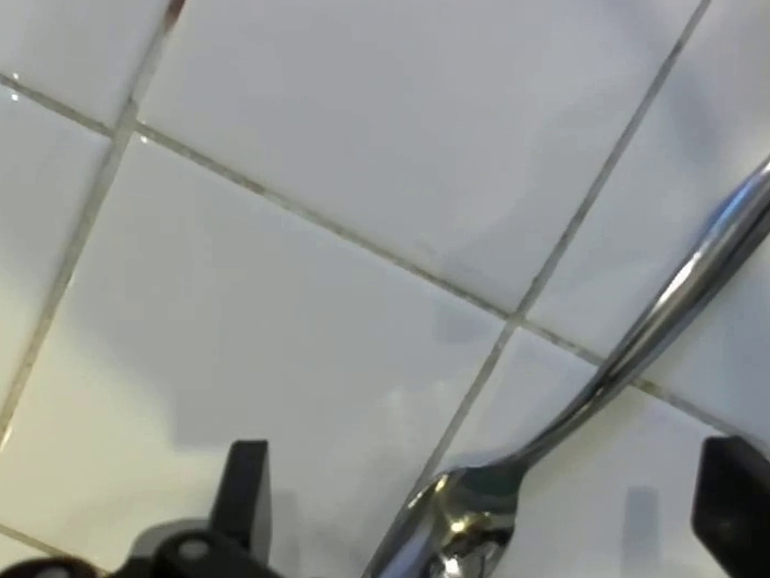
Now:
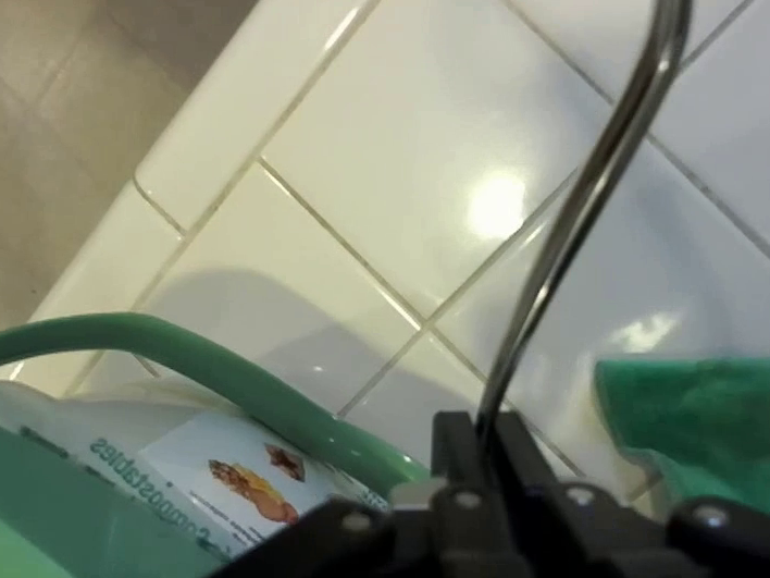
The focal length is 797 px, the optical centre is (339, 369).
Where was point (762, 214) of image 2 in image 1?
[737, 399]
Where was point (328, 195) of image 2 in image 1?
[107, 537]
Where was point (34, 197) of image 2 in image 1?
out of view
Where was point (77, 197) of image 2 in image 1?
out of view
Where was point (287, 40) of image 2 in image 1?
out of view
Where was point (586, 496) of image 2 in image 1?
on the gripper
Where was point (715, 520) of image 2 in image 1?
on the gripper
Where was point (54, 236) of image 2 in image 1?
out of view
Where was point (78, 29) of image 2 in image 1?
out of view
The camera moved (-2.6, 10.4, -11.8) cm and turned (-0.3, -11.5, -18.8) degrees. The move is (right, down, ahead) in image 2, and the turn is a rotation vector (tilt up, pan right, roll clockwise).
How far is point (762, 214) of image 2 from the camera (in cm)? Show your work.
Match in image 1: (737, 399)
Lens distortion: small
Without the rotation = (737, 399) rotated by (0.3, 11.5, 18.8) degrees = (923, 570)
Shift in y = 570 - 214 = 356 px
Pixels from centre = 570 - 369 = 201 px
Depth = (focal length * move down - pixels from centre * move ahead) / shift = (797 * 10.4 - 201 * (-11.8)) / 356 = (8288.8 - (-2371.8)) / 356 = 10660.6 / 356 = 29.9 cm
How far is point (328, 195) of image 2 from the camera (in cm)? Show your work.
Match in image 1: (107, 537)
Lens distortion: small
Without the rotation = (107, 537) rotated by (0.3, 11.5, 18.8) degrees = (232, 471)
Shift in y = 471 - 195 = 276 px
Pixels from centre = 471 - 369 = 102 px
Depth = (focal length * move down - pixels from centre * move ahead) / shift = (797 * 10.4 - 102 * (-11.8)) / 276 = (8288.8 - (-1203.6)) / 276 = 9492.4 / 276 = 34.4 cm
